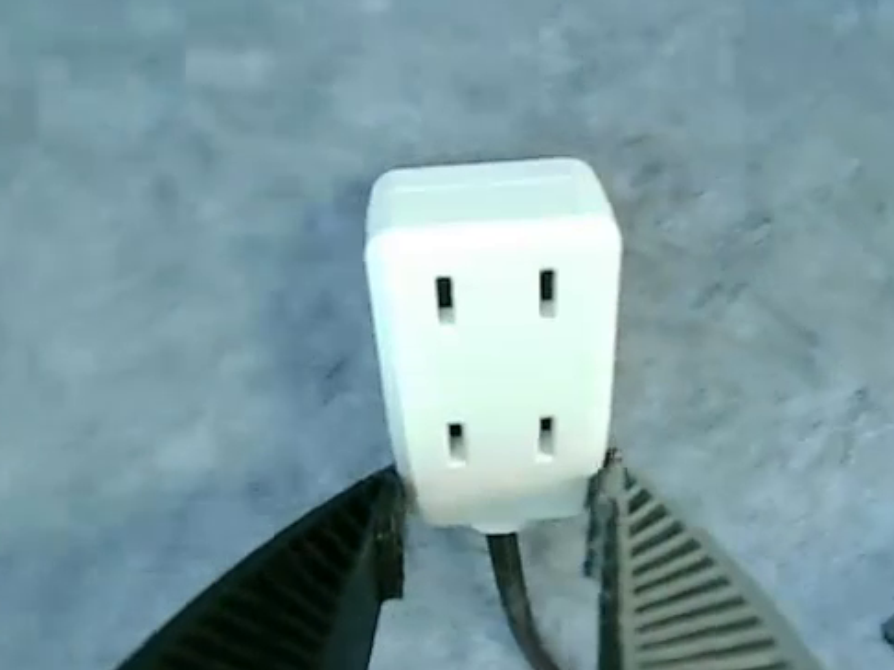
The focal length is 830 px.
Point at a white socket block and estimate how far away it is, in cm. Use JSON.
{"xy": [493, 258], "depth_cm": 10.2}
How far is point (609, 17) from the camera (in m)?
0.12
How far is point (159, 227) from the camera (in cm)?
10.9
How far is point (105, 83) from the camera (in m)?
0.10
